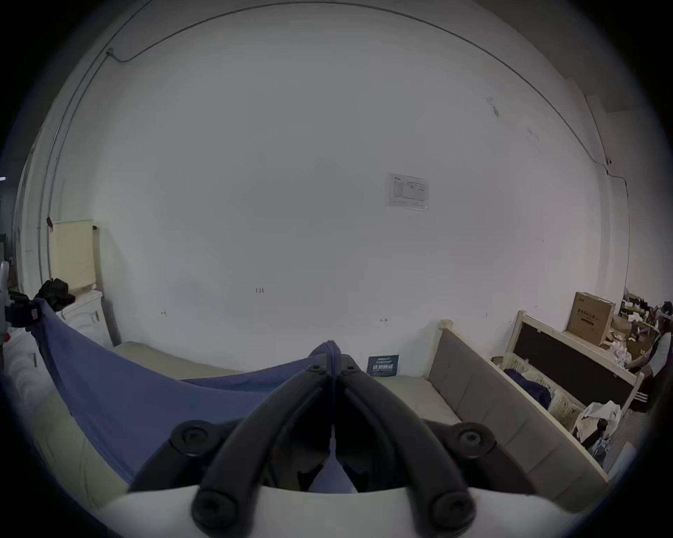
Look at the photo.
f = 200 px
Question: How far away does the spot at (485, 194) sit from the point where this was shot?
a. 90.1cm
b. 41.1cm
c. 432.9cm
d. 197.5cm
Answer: a

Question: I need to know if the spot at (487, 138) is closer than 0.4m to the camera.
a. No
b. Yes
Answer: a

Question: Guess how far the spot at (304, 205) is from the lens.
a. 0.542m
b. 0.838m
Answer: b

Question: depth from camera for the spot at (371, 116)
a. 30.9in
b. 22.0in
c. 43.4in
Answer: a

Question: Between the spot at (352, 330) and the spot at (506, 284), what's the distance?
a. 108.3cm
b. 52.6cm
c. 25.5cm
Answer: a

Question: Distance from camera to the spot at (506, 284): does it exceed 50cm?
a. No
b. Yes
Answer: b

